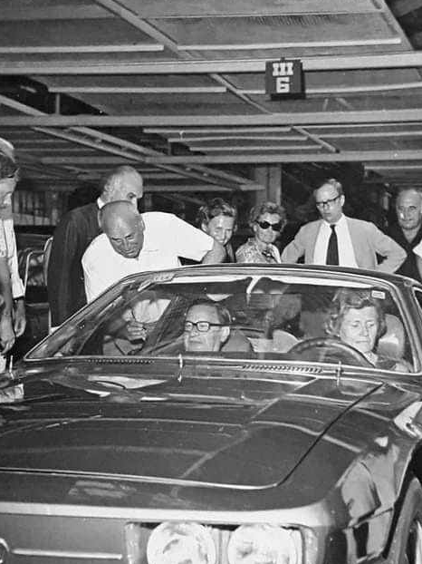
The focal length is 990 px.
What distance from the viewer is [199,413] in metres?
3.09

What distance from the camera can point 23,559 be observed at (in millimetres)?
2519

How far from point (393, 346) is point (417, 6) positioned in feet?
13.8

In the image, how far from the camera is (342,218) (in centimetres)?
728

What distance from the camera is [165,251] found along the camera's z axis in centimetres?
584

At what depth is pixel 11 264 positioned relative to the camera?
614cm

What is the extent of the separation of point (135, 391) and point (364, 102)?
6914 mm

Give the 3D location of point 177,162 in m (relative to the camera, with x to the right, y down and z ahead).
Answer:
(-0.43, -1.57, 13.18)

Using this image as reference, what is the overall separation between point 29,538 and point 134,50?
239 inches

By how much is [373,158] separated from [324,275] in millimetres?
8744

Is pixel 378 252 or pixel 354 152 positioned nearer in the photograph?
pixel 378 252

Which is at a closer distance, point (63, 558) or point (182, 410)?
point (63, 558)

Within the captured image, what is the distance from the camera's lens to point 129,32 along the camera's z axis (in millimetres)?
7659

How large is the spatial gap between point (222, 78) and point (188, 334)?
5215mm

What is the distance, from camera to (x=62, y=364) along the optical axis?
3.97m

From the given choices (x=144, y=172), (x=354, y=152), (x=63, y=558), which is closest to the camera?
(x=63, y=558)

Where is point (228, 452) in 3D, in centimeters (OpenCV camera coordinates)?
(5, 47, 271)

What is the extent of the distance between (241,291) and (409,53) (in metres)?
4.29

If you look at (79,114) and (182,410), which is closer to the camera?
(182,410)

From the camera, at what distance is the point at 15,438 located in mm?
2855

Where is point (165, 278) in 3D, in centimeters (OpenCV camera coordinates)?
(-21, -1, 449)

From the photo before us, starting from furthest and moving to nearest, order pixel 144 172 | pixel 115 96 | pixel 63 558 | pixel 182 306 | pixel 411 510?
pixel 144 172 > pixel 115 96 > pixel 182 306 > pixel 411 510 > pixel 63 558

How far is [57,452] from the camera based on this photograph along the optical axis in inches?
108
